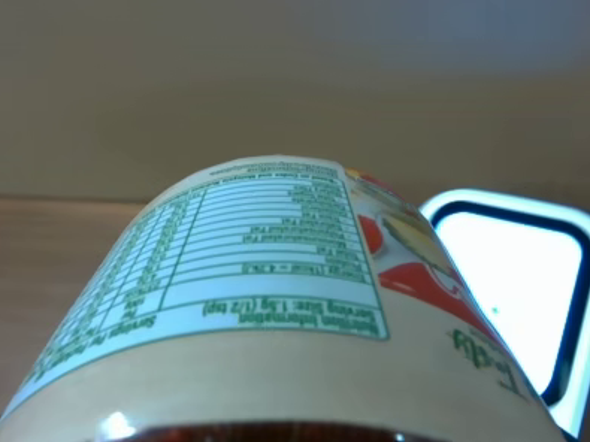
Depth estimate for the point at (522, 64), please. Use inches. 9.1 inches.
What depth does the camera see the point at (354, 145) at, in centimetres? 31.2 centimetres.
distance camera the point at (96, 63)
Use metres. 0.301 metres.
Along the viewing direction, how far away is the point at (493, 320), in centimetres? 22.3 centimetres.
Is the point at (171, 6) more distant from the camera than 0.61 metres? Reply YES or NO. NO.
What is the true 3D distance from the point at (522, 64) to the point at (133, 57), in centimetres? 21.7 centimetres.
